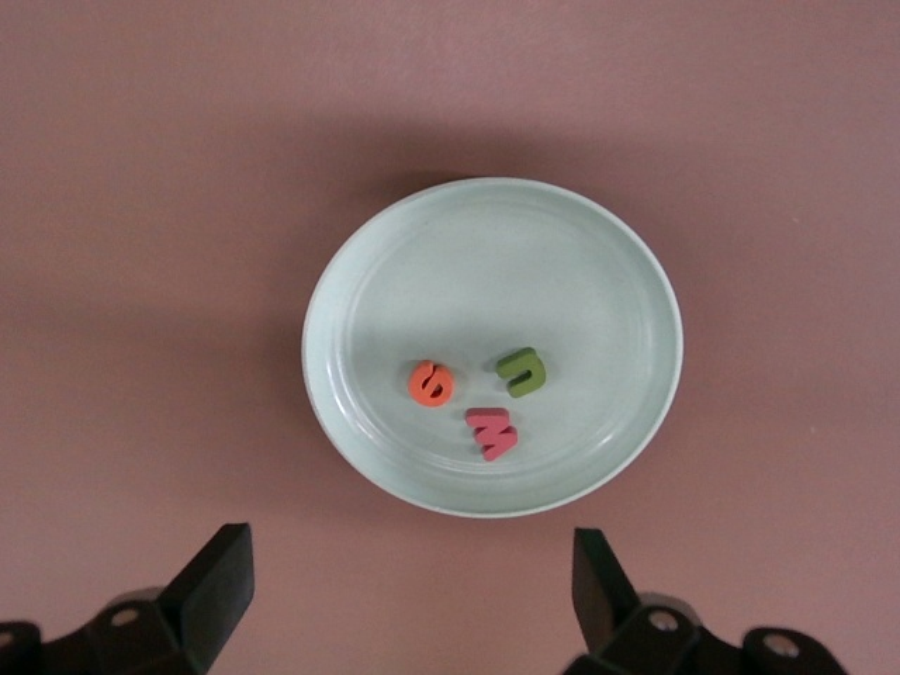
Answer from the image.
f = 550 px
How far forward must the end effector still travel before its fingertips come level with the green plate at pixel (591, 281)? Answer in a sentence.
The along-axis distance from the fingertips to the green plate at pixel (591, 281) works out to 133 millimeters.
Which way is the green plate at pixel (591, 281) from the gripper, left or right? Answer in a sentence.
With respect to the fingers, the green plate at pixel (591, 281) is located on the right.
